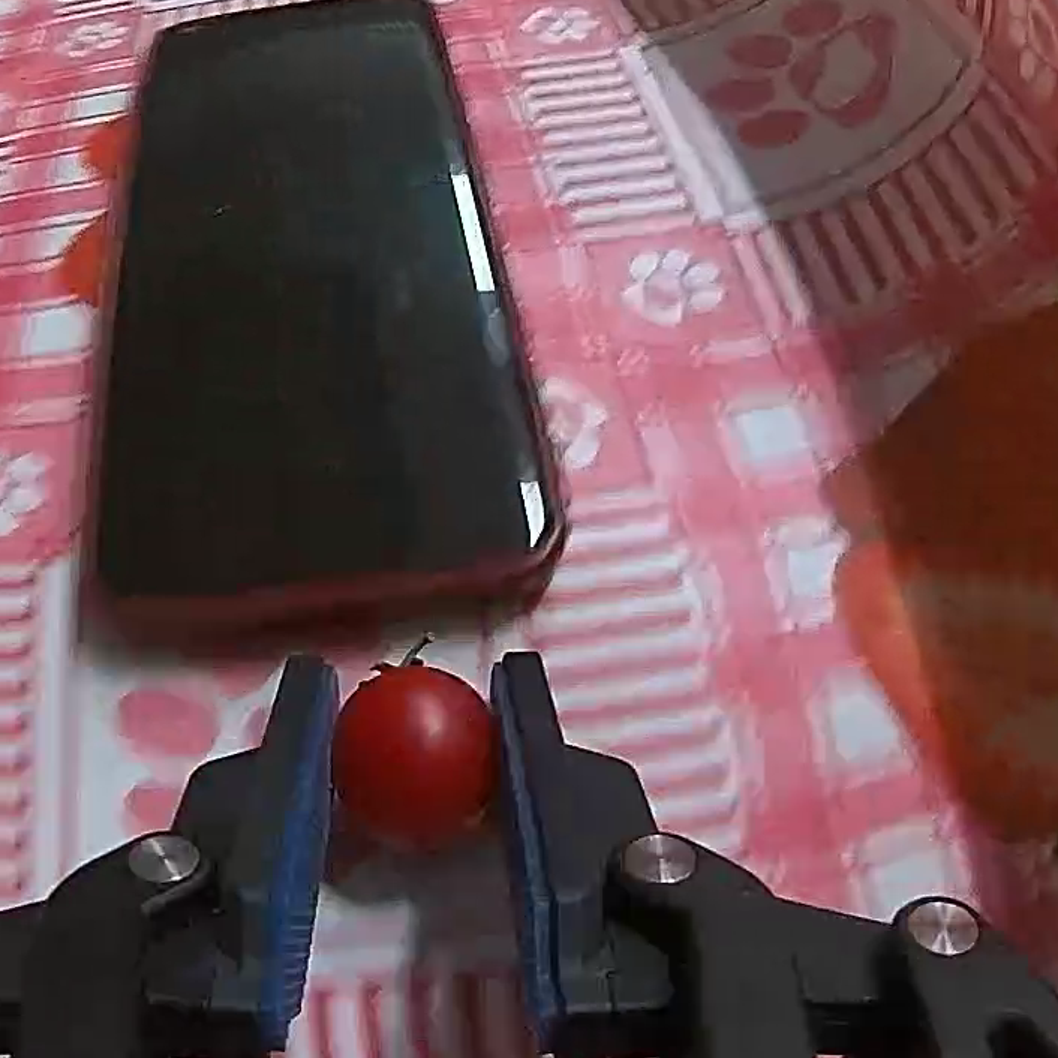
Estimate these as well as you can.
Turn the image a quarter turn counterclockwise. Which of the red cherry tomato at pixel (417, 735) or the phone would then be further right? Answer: the red cherry tomato
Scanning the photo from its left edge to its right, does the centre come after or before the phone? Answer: after
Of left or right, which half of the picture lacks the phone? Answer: right
